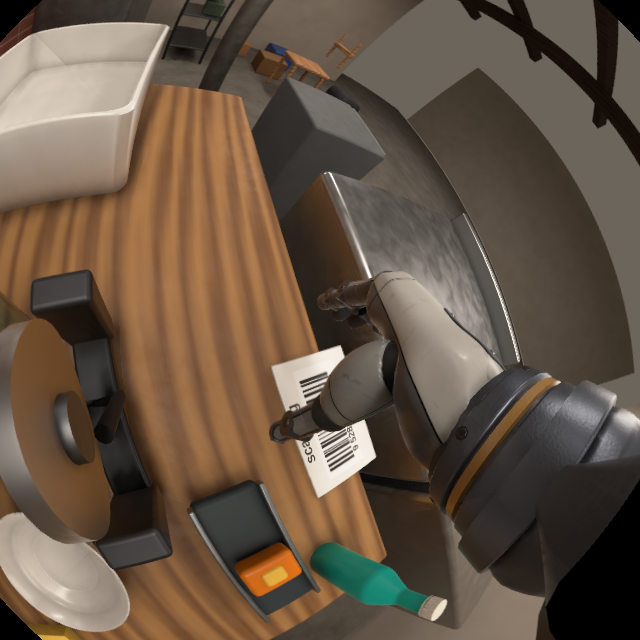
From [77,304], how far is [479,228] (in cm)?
718.8

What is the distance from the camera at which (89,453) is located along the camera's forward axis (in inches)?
3.22

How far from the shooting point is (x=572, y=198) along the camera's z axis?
129.41 inches

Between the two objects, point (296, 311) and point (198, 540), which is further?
point (296, 311)

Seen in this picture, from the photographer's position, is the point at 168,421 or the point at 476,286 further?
the point at 476,286

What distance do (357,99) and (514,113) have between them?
431.0 cm

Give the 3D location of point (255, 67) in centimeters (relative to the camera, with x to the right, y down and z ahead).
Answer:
(-82.3, -322.1, 203.9)

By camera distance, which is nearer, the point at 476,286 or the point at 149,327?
the point at 149,327

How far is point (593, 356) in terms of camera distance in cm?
344.6

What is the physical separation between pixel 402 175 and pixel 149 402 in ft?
13.19

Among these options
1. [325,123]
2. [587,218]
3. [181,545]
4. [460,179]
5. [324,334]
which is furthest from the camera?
[460,179]

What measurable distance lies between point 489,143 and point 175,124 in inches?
296.42

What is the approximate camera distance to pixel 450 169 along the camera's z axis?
555.8 centimetres

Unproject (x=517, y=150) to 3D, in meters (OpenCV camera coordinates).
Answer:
(4.909, -4.213, 3.980)

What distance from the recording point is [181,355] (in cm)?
28.9

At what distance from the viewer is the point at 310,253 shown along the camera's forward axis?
21.38 inches

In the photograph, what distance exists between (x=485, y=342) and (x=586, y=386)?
2.776ft

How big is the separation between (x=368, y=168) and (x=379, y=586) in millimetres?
1577

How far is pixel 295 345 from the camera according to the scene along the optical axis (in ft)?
1.29

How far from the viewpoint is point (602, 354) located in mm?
3243

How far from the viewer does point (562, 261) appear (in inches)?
152.70

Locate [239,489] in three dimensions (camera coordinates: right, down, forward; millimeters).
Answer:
(-94, 197, 241)

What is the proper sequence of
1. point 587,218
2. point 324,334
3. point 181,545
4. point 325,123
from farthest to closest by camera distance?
1. point 587,218
2. point 325,123
3. point 324,334
4. point 181,545
